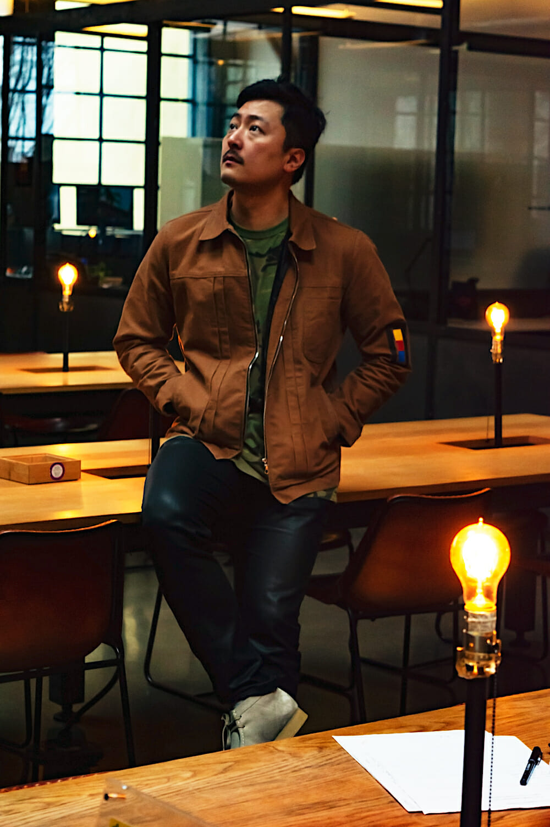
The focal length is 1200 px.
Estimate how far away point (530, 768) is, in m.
1.515
